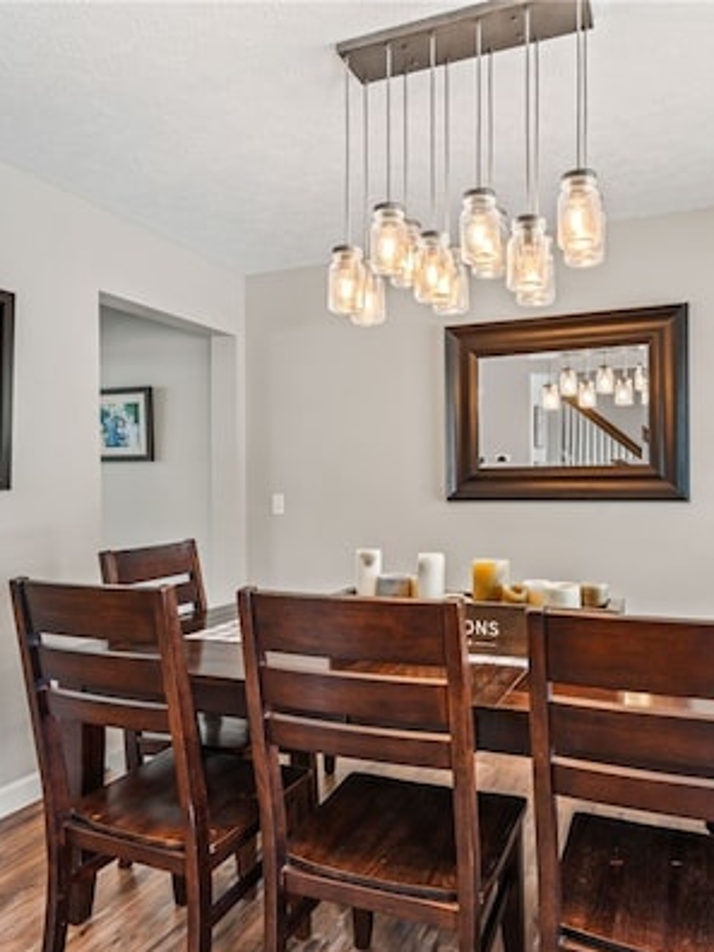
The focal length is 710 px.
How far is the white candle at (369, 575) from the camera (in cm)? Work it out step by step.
Edges: (369, 548), (369, 596)
True size ≈ 16.3 cm
Size in pixels = 596 − 548 = 48 px
Distance from the camera = focal length × true size / size in pixels = 710 × 16.3 / 48 = 241.1 cm
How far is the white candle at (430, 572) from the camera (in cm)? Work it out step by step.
Edges: (431, 552), (430, 599)
True size ≈ 15.3 cm
Size in pixels = √((431 − 430)² + (599 − 552)²) = 47 px
Distance from the camera = focal length × true size / size in pixels = 710 × 15.3 / 47 = 231.1 cm
